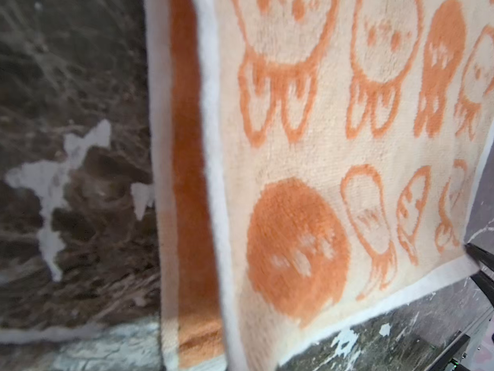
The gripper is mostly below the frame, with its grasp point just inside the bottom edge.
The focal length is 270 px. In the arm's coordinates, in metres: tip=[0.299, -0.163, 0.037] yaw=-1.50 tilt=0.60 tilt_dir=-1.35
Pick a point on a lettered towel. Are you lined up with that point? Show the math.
Lettered towel: at (331, 86)
Spot straight below the gripper: (211, 314)
Offset right in the image ≈ 0.052 m
Offset up in the image ≈ 0.086 m
Image right, in the arm's axes = (cos(yaw), sin(yaw)) = (cos(-1.50), sin(-1.50)) = (0.071, -0.997)
Image up, in the arm's axes = (-sin(yaw), cos(yaw)) = (0.997, 0.071)
Move = offset right · image right + offset up · image up = 0.052 · (0.071, -0.997) + 0.086 · (0.997, 0.071) = (0.089, -0.046) m
New position = tip + move = (0.299, -0.163) + (0.089, -0.046) = (0.388, -0.209) m
Distance to move = √(0.089² + (-0.046)²) = 0.100 m
Lined up (within 0.02 m)? 0.100 ≥ 0.02, so no
